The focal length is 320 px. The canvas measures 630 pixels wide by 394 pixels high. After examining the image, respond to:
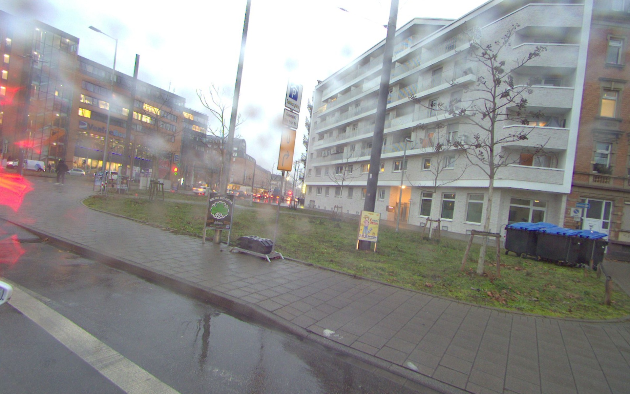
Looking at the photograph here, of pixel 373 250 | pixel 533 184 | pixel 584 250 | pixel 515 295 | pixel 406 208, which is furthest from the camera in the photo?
pixel 406 208

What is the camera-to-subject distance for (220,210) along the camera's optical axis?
823cm

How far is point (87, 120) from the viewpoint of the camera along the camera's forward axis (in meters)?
78.6

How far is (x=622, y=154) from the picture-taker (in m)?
22.6

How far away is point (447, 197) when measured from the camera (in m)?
30.3

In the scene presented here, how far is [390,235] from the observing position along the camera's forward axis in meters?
16.5

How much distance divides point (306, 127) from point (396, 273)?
12.4ft

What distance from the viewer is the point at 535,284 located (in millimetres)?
8082

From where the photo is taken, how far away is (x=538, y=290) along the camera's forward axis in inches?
282

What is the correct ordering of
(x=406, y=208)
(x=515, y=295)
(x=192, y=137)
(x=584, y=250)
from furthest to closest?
(x=406, y=208), (x=584, y=250), (x=192, y=137), (x=515, y=295)

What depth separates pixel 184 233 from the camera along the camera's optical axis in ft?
29.8

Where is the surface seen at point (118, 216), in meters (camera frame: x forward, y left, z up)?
(10.75, 6.58, -0.33)

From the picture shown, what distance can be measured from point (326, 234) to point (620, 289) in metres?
9.27

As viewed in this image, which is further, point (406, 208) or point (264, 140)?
point (406, 208)

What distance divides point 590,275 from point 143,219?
49.7 feet

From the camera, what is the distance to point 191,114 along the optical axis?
1740 cm

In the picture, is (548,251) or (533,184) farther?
(533,184)

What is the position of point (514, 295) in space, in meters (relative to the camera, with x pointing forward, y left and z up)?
(6.47, -3.96, -1.73)

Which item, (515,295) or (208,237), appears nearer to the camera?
(515,295)

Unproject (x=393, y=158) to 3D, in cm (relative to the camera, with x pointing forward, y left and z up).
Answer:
(3596, -856, 506)

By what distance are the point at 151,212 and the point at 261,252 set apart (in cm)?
843

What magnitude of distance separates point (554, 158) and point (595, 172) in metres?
2.57

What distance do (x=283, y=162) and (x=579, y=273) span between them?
11032mm
